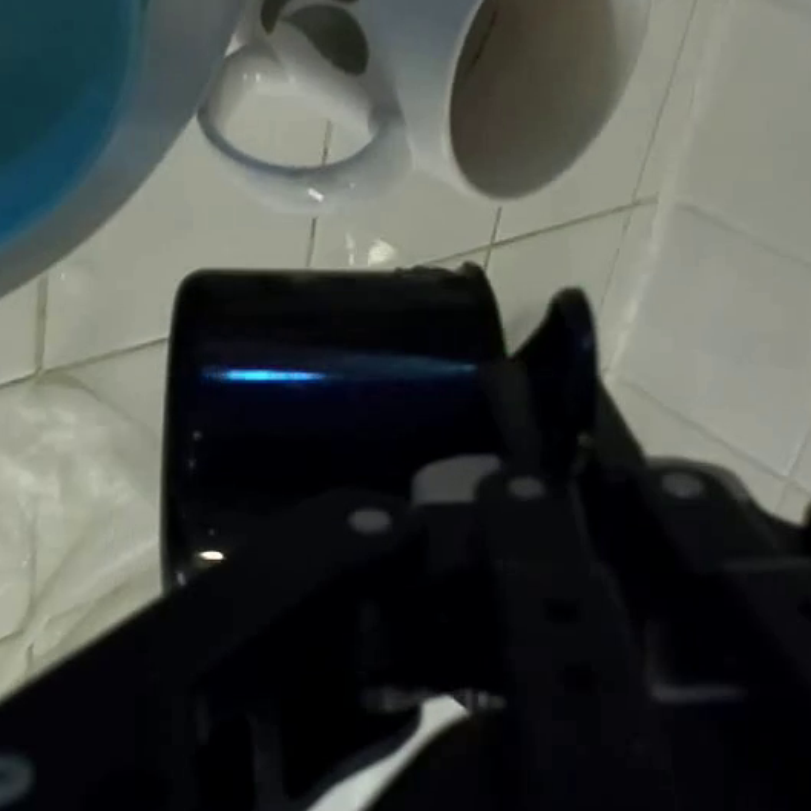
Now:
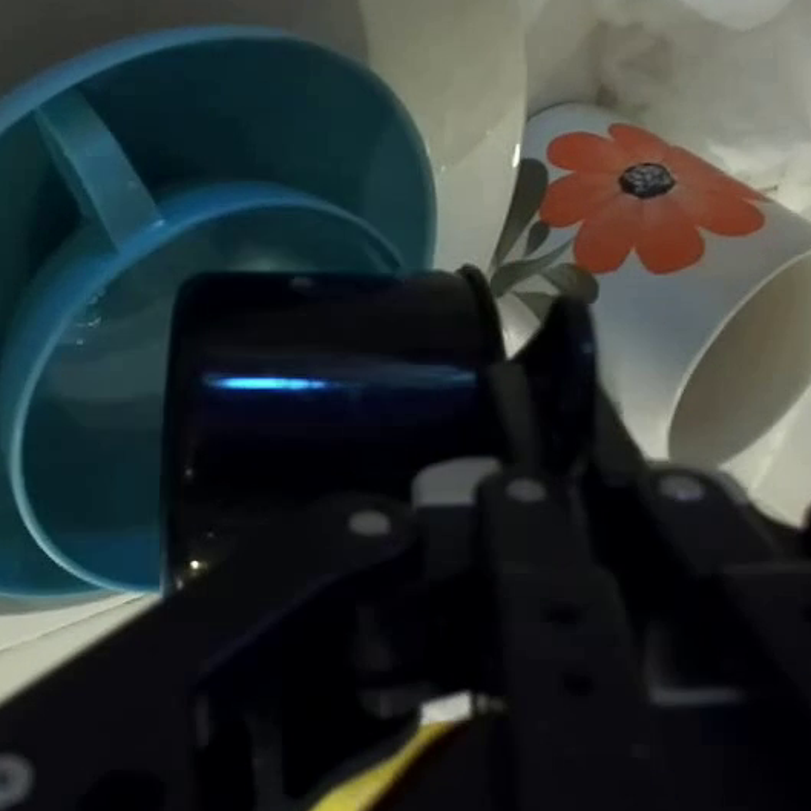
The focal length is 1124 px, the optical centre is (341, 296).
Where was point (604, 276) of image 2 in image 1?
out of view
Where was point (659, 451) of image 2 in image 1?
[443, 153]
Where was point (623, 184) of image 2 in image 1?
out of view
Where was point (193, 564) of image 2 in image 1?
on the gripper
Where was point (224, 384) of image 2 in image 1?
moved
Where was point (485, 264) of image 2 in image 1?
out of view
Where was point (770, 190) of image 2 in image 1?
out of view
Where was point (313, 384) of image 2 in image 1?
moved
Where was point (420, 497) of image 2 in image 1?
on the gripper
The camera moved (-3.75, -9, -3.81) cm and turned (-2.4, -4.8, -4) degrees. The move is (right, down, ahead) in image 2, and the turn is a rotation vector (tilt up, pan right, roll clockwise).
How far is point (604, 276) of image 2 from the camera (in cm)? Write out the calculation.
Same point in image 1: out of view, so can't triangulate
Depth ≈ 32.1 cm
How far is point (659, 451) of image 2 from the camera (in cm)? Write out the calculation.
Same point in image 1: (443, 153)
Lens distortion: small
With the camera's turn undone = (443, 153) rotated by (2.4, 4.8, 4) degrees = (551, 114)
Disparity in y = 114 - 451 = -337 px
Pixels from centre = 114 - 296 = -182 px
Depth = (focal length × move down - pixels from centre × move ahead) / disparity = (1124 × (-9) - (-182) × (-3.81)) / (-337) = (-10116 - 693.42) / (-337) = -10809.42 / (-337) = 32.1 cm
